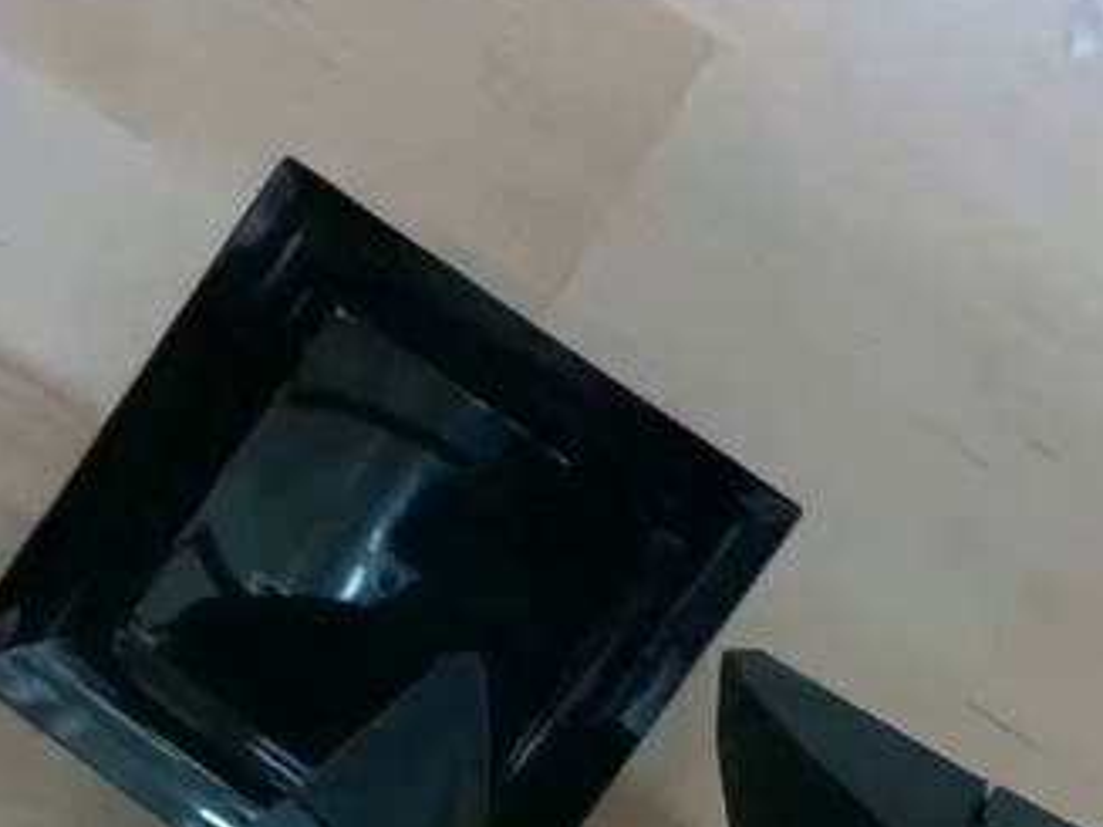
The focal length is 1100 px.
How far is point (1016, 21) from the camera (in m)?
0.120
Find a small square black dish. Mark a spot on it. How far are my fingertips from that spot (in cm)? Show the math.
Where the fingertips would meet: at (630, 710), depth ≈ 10.9 cm
Small square black dish: at (376, 494), depth ≈ 12.5 cm
Forward = object depth - fingertip depth = 12.5 - 10.9 = 1.6 cm
Right of the fingertips ≈ -2.7 cm
Down from the fingertips ≈ -2.2 cm
Distance = √(forward² + right² + down²) = √(1.6² + (-2.7)² + (-2.2)²) = 3.8 cm
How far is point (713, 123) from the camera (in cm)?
12.3
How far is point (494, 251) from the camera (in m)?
0.124
